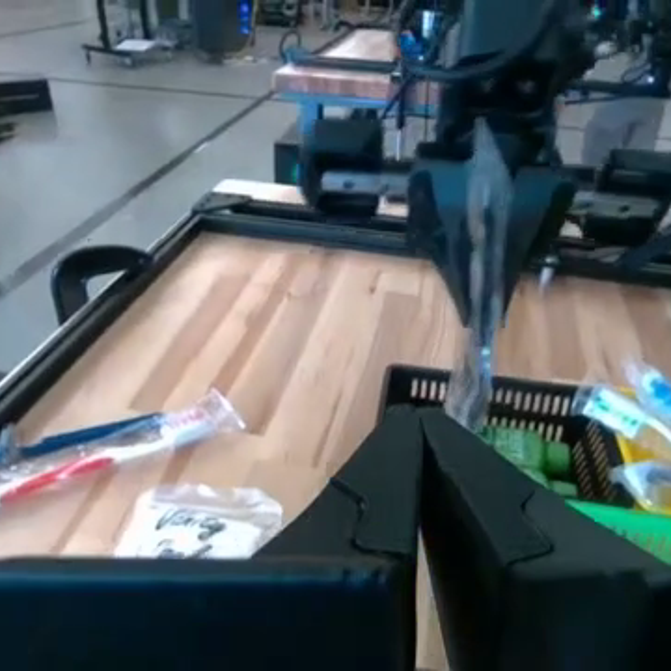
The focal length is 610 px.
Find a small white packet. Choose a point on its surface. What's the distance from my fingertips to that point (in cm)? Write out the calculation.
Where the fingertips would meet: at (415, 446), depth ≈ 11.0 cm
Small white packet: at (196, 522), depth ≈ 35.8 cm
Forward = object depth − fingertip depth = 35.8 − 11.0 = 24.8 cm
Right of the fingertips ≈ -10.7 cm
Down from the fingertips ≈ 8.9 cm
Distance = √(forward² + right² + down²) = √(24.8² + (-10.7)² + 8.9²) = 28.4 cm
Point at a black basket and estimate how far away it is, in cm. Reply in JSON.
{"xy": [532, 403], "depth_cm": 44.3}
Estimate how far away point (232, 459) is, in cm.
43.5
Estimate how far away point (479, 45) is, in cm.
26.6
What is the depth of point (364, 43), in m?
2.114
